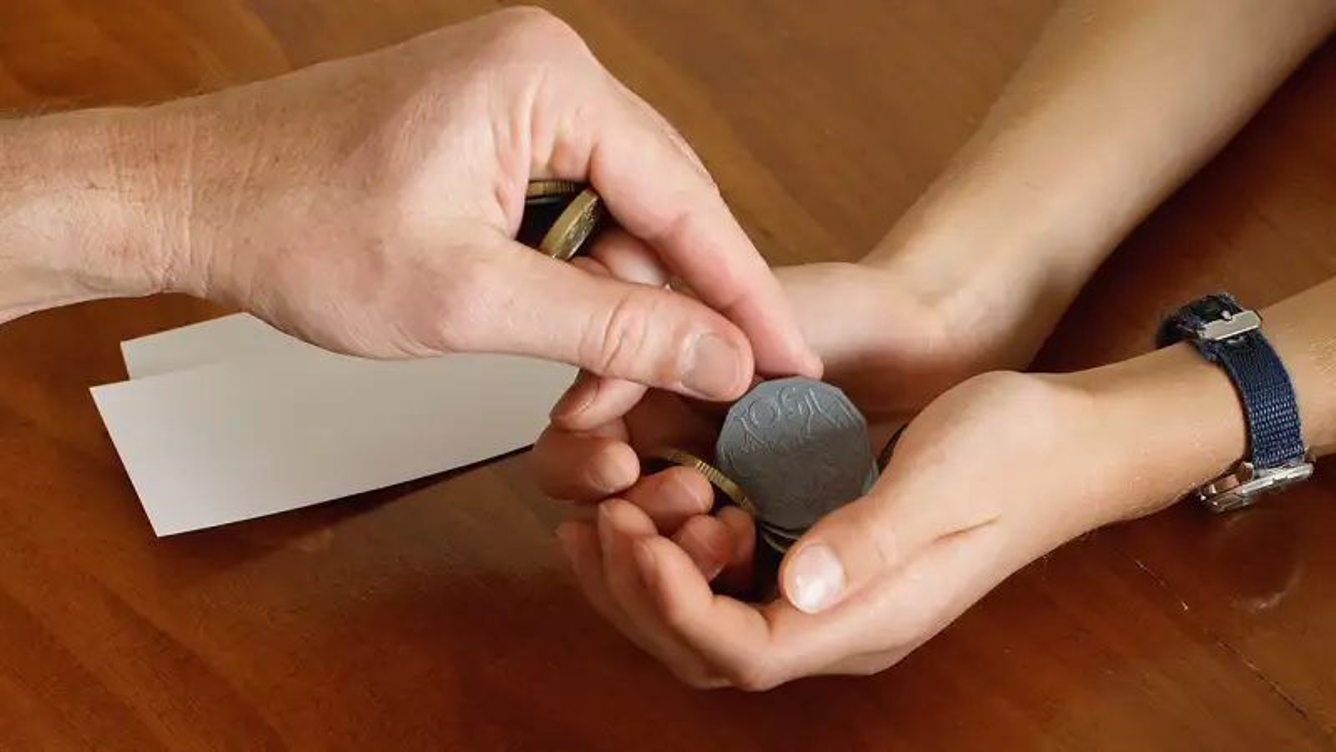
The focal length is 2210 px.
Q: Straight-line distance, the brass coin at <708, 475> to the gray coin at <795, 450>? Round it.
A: 2 cm
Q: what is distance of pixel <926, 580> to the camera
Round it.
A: 42 cm
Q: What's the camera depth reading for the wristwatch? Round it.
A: 45 cm
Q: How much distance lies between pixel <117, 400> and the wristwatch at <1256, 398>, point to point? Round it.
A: 24 cm
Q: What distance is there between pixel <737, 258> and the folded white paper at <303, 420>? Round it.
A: 11 cm
